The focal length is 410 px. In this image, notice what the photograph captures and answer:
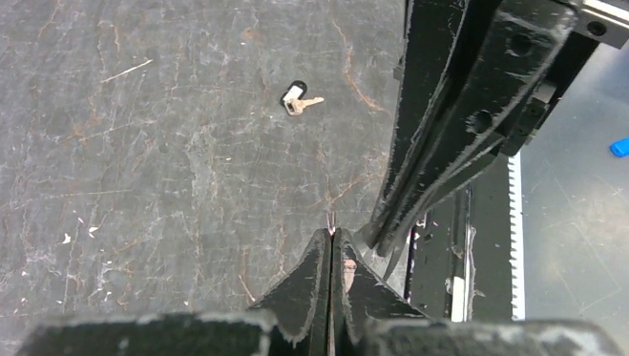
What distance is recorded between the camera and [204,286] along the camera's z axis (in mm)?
415

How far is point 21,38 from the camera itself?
1.825ft

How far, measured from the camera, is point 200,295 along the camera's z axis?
411mm

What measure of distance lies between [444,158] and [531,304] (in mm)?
350

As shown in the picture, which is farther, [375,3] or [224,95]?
[375,3]

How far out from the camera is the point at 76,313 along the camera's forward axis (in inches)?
15.50

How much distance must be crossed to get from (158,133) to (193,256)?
162 millimetres

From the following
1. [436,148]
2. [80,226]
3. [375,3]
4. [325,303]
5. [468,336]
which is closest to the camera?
[468,336]

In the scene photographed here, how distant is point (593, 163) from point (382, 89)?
300 mm

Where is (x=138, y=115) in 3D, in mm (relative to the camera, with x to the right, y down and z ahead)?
(-211, -75, 511)

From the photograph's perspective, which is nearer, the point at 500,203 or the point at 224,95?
the point at 500,203

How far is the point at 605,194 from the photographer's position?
0.507m

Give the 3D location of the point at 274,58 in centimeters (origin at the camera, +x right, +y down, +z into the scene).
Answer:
(-5.5, -16.4, 57.6)

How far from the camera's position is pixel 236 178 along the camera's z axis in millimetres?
478

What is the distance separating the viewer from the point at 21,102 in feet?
1.661

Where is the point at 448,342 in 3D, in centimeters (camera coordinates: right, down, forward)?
(1.0, 1.3, 3.2)

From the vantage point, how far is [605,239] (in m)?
0.473

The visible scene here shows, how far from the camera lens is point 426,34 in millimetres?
144

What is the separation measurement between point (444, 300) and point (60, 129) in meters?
0.473

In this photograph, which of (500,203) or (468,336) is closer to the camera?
(468,336)

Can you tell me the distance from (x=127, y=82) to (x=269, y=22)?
216mm

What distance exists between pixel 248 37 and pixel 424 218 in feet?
1.151

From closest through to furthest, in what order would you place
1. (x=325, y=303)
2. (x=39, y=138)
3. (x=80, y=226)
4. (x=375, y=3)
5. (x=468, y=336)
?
(x=468, y=336) < (x=325, y=303) < (x=80, y=226) < (x=39, y=138) < (x=375, y=3)
